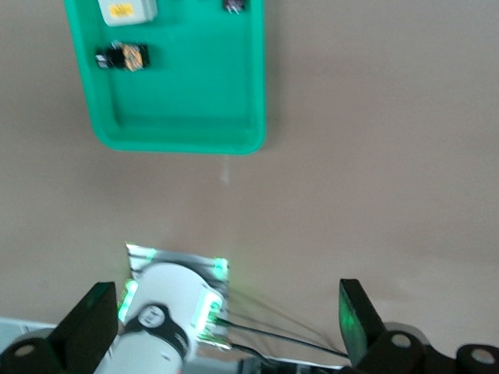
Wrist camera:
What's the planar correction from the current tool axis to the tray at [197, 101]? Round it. Left: 7 cm; up: 9 cm
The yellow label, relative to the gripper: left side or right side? Left
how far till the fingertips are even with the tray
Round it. 41 cm
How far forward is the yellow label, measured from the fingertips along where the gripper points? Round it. 32 cm
